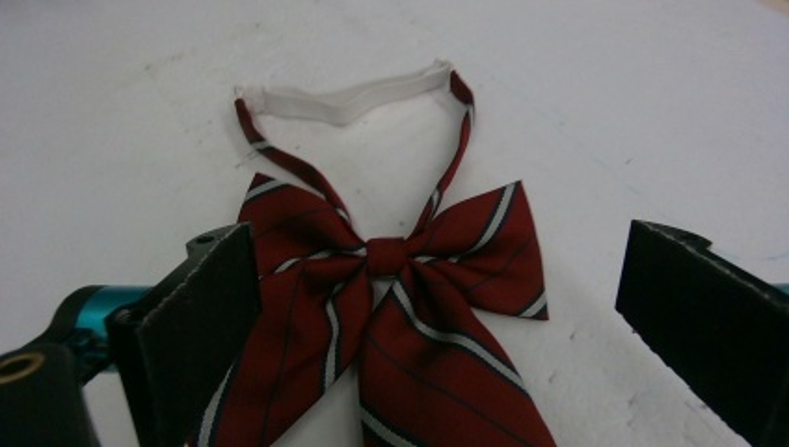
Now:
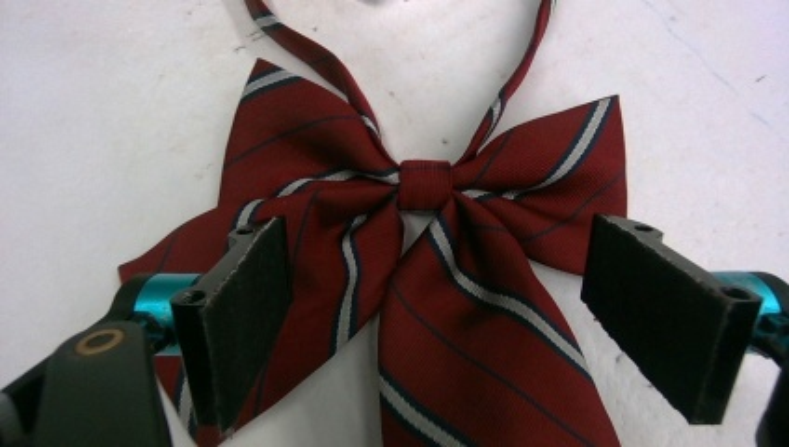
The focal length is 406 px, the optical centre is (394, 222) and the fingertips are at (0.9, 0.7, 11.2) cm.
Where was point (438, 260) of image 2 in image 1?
[400, 312]
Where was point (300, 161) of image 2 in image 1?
[290, 245]
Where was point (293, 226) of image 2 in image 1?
[287, 295]
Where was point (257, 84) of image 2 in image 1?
[256, 191]
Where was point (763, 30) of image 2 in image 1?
[625, 128]
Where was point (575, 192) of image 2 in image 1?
[500, 252]
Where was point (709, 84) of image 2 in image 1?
[593, 167]
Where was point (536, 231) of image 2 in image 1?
[474, 284]
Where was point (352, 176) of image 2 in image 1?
[330, 253]
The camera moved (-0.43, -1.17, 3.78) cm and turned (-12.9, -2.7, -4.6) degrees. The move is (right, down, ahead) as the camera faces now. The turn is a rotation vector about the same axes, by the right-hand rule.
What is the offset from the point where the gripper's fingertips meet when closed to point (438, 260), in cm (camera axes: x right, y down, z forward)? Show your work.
Same point in image 1: (400, 312)
Lens distortion: small
With the camera's turn undone = (400, 312) rotated by (12.9, 2.7, 4.6) degrees = (415, 220)
Shift in y = 220 - 260 = -40 px
Pixels from centre = 220 - 222 = -2 px
Depth = (focal length × move down - pixels from centre × move ahead) / shift = (406 × (-1.17) - (-2) × 3.78) / (-40) = (-475.02 - (-7.56)) / (-40) = -467.46 / (-40) = 11.7 cm
Right of the camera = (x - centre x) × depth / focal length = (438 - 394) × 11.7 / 406 = 1.3 cm
Down from the camera = (y - centre y) × depth / focal length = (260 - 222) × 11.7 / 406 = 1.1 cm
Offset = (right, down, depth) - fingertips = (1.3, 1.1, 11.7) - (0.9, 0.7, 11.2) = (0.4, 0.4, 0.5) cm
Between the fingers? yes
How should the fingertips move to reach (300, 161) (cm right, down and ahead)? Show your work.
Same point in image 1: (290, 245)
Lens distortion: small, but there's too little parallax to triangulate reliably
Depth ≈ 13.0 cm
Right of the camera = (x - centre x) × depth / focal length = (300 - 394) × 13.0 / 406 = -3.0 cm
Down from the camera = (y - centre y) × depth / focal length = (161 - 222) × 13.0 / 406 = -2.0 cm
Offset = (right, down, depth) - fingertips = (-3.0, -2.0, 13.0) - (0.9, 0.7, 11.2) = (-3.9, -2.7, 1.8) cm
Between the fingers? no
